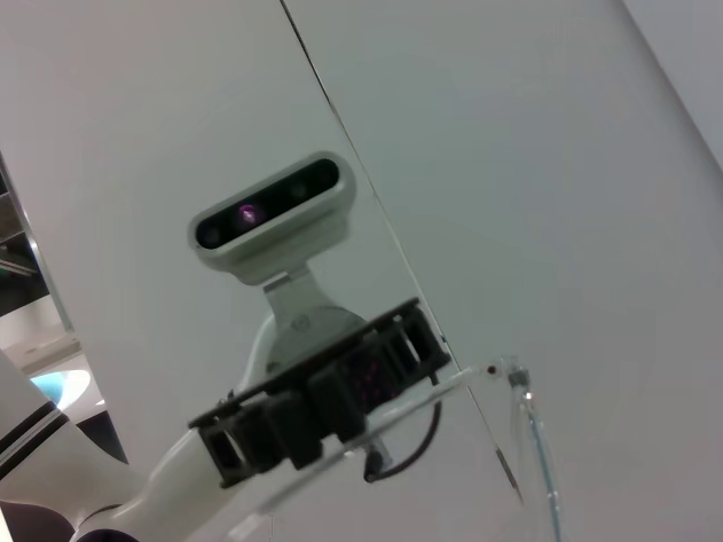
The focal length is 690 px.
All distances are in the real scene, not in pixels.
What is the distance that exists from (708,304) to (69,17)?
829 mm

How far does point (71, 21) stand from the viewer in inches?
34.00

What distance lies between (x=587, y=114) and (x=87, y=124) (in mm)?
601

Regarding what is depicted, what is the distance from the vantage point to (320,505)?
0.777 metres

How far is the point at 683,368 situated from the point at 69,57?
810 mm

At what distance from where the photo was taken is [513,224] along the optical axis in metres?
0.815

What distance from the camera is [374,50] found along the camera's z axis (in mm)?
846

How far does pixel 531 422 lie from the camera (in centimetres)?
78.0

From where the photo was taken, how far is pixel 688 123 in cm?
81.3

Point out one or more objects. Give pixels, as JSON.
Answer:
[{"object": "clear temple", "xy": [535, 447]}]

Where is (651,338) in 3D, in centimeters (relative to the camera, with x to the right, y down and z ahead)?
(32.7, 7.6, 78.3)

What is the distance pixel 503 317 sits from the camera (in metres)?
0.801

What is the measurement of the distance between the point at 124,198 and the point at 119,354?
0.611 ft

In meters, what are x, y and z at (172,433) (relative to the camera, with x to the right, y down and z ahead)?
(-0.217, 0.187, 0.803)

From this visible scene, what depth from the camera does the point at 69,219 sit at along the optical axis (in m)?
0.845
